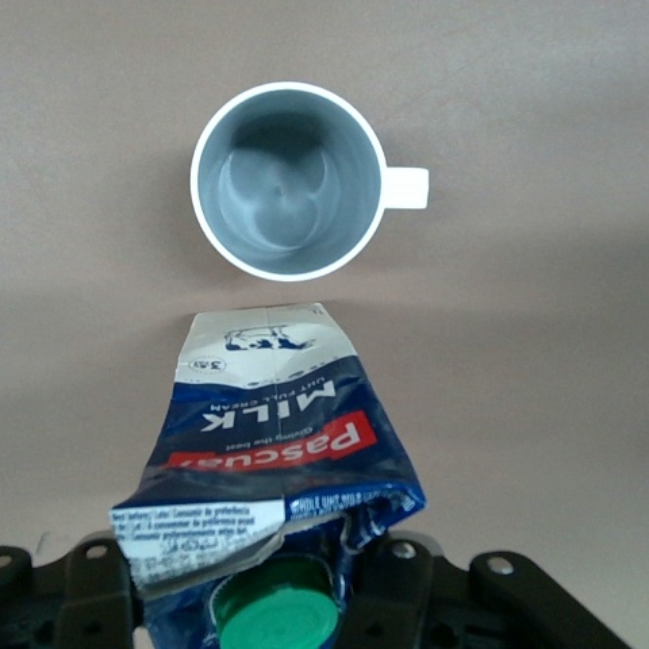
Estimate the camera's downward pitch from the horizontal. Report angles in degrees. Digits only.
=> 76
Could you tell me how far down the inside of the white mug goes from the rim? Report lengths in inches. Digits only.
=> 4
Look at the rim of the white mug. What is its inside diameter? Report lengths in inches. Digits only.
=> 3
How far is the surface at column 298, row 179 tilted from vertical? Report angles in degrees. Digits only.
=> 89
